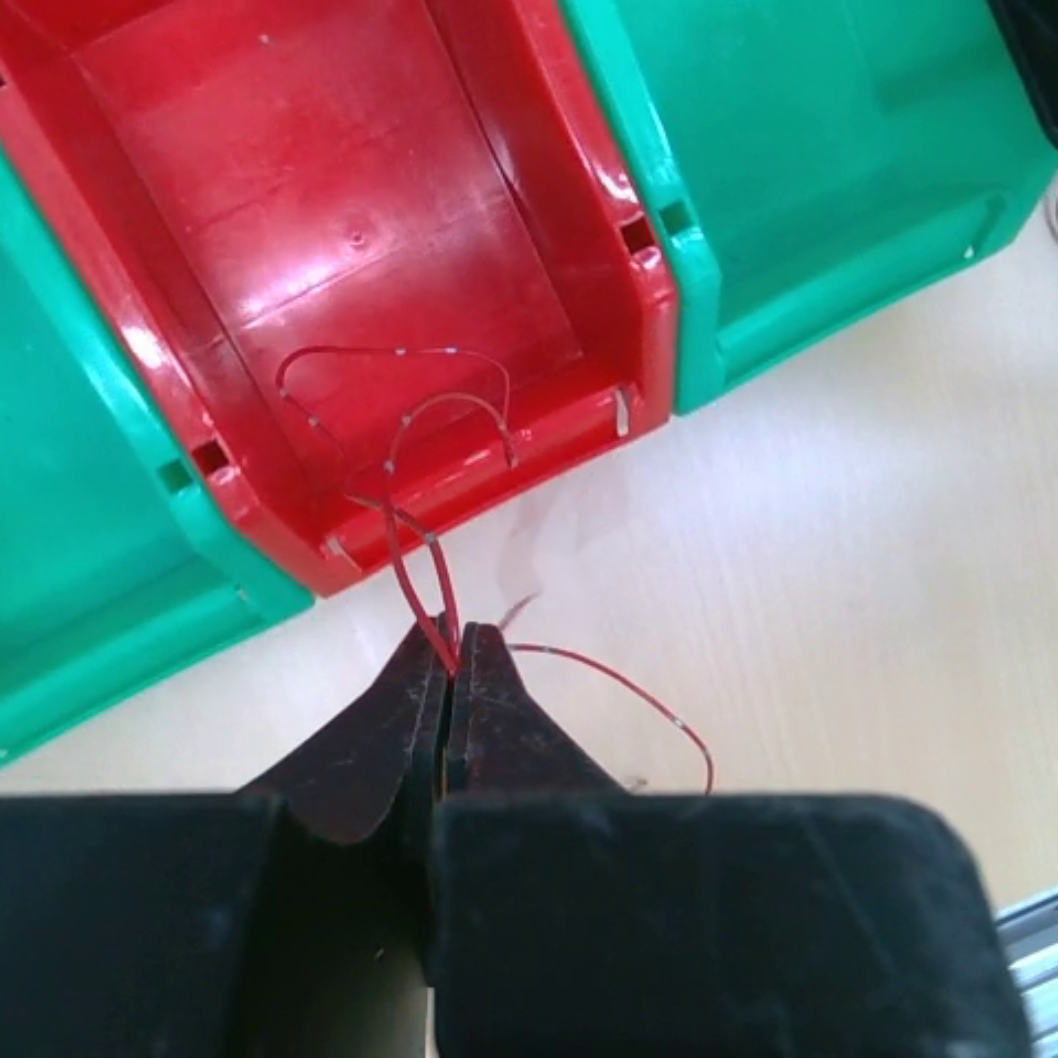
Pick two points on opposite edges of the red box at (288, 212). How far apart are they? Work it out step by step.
Real span ≈ 11.9 cm
Endpoints: (104, 307), (578, 64)
Span in pixels = √((578 − 104)² + (307 − 64)²) = 533 px
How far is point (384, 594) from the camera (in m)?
0.295
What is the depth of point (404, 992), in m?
0.069
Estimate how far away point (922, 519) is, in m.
0.316
